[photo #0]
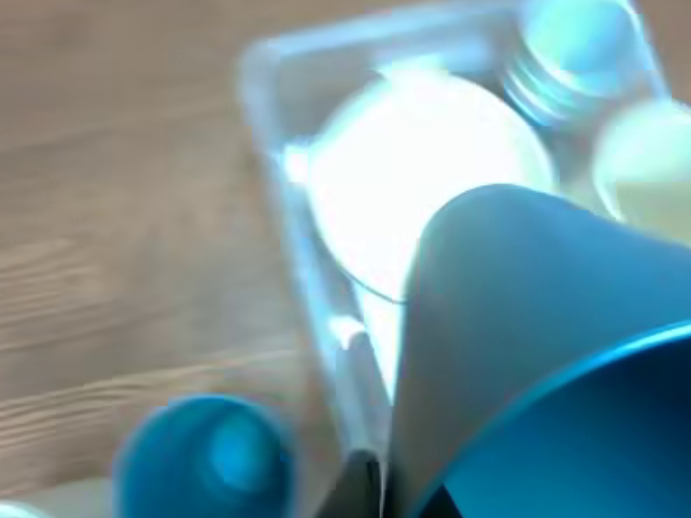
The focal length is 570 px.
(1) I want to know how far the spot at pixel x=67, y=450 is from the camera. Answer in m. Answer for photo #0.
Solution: 0.451
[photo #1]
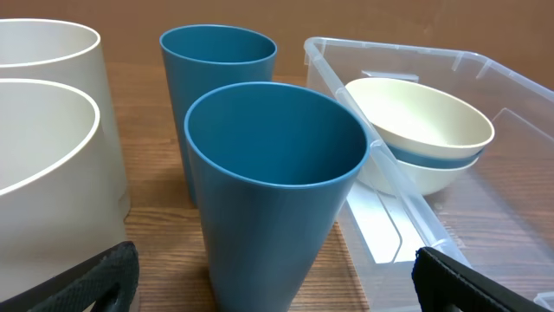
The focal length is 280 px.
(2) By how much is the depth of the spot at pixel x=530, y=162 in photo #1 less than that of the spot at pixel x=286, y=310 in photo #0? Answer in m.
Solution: 0.142
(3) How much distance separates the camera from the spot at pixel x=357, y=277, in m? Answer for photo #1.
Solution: 0.259
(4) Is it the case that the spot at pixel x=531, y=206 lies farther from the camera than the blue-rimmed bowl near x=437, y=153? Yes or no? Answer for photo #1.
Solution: Yes.
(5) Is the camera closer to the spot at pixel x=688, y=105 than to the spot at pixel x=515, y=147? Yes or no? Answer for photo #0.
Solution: No.
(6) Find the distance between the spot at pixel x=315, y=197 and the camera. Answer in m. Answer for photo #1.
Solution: 0.119
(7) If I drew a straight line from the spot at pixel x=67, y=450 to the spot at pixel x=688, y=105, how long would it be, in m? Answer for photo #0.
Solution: 0.621
